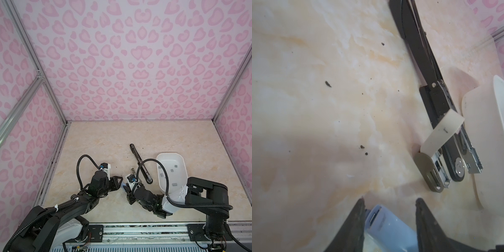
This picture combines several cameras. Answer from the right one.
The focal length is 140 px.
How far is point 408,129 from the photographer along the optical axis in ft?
0.595

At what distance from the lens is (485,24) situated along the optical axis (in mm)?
577

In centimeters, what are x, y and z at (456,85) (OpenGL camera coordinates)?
(16.8, 8.1, -28.7)

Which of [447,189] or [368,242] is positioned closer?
[368,242]

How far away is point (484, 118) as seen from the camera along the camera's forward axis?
22.9 cm

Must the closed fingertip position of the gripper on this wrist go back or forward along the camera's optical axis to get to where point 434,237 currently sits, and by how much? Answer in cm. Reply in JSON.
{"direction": "back", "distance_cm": 3.4}

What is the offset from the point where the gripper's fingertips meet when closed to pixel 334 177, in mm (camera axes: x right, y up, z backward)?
(-43, 11, -28)

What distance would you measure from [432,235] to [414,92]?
173mm

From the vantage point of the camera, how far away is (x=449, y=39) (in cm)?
31.8

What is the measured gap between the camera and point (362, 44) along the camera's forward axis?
0.168 m

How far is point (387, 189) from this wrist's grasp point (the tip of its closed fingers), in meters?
0.054

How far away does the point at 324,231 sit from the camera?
0.110 m

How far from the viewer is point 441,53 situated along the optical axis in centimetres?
27.8

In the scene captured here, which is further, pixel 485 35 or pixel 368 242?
pixel 485 35

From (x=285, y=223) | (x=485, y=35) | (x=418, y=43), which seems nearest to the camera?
(x=285, y=223)

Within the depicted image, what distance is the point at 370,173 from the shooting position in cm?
14.0

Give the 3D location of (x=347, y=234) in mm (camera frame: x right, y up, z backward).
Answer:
(-13, -46, -66)

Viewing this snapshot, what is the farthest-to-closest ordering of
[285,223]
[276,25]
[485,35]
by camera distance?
[485,35], [276,25], [285,223]

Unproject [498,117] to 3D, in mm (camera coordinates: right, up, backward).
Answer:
(193, 13, -208)

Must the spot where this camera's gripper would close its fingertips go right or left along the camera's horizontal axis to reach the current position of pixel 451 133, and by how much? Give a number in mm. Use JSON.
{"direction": "right", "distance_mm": 59}

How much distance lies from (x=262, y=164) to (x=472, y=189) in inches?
11.65

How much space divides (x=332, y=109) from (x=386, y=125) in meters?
0.061

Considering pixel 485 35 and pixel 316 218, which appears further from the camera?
pixel 485 35

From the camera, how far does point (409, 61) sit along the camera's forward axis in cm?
21.3

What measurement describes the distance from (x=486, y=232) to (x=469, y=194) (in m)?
0.076

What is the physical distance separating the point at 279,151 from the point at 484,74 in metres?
0.544

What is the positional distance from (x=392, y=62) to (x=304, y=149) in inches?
5.68
